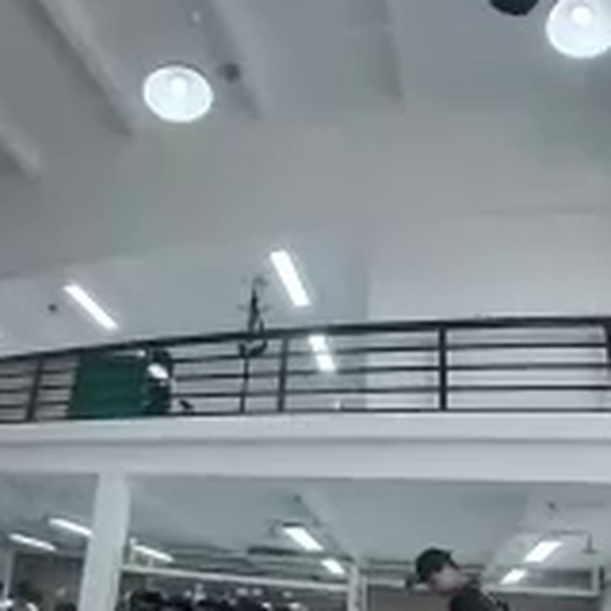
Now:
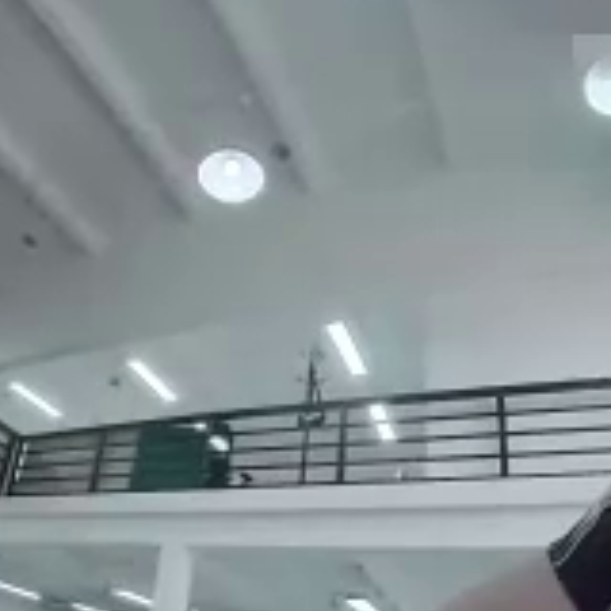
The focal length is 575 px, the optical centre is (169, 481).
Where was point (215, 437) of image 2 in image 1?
[155, 365]
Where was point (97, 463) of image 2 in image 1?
[34, 391]
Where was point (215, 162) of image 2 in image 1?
[161, 79]
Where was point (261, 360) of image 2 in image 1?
[203, 287]
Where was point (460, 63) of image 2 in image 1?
out of view
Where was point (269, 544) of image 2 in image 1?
[208, 473]
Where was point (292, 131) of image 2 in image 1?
[243, 51]
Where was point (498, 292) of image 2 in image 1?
[445, 227]
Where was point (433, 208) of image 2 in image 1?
[383, 139]
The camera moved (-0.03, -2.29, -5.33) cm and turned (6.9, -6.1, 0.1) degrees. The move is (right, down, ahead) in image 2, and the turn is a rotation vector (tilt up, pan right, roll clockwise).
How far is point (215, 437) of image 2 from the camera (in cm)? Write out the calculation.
Same point in image 1: (155, 365)
Lens distortion: small
Corrected for the turn = (155, 365) rotated by (-6.9, 6.1, -0.1) degrees = (216, 435)
Shift in y = 435 − 437 = -2 px, too small to triangulate
Depth ≈ 570.4 cm
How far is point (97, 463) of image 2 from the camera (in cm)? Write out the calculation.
Same point in image 1: (34, 391)
Lens distortion: small
Corrected for the turn = (34, 391) rotated by (-6.9, 6.1, -0.1) degrees = (98, 462)
Shift in x = 98 − 97 = 1 px, too small to triangulate
Depth ≈ 612.6 cm
